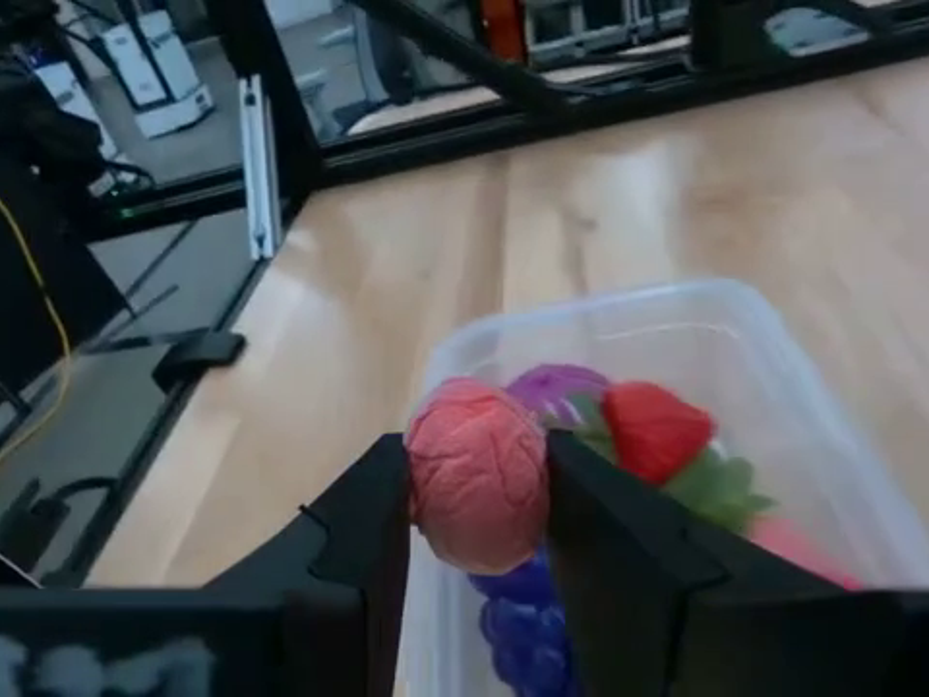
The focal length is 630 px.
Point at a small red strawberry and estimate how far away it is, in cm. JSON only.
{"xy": [662, 428], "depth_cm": 19.1}
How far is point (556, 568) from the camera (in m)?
0.09
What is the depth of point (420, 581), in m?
0.17
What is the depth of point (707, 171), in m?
0.41
